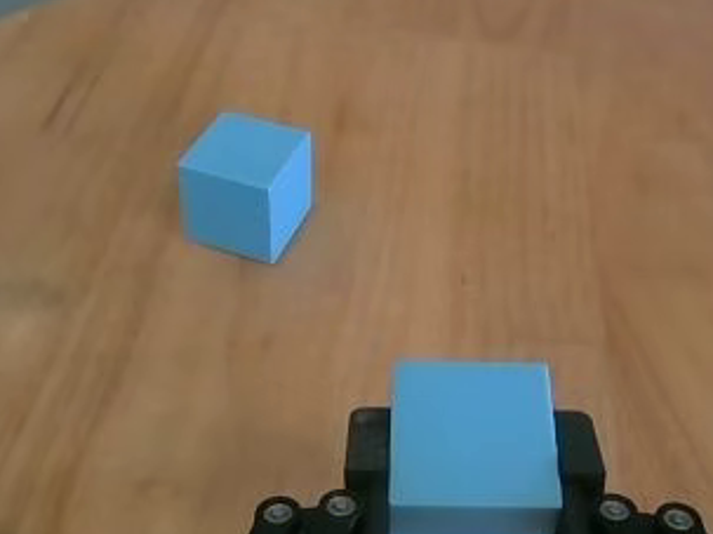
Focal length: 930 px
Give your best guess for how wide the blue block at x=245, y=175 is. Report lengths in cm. 4.2 cm.
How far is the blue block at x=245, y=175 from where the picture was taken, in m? 0.268 m.
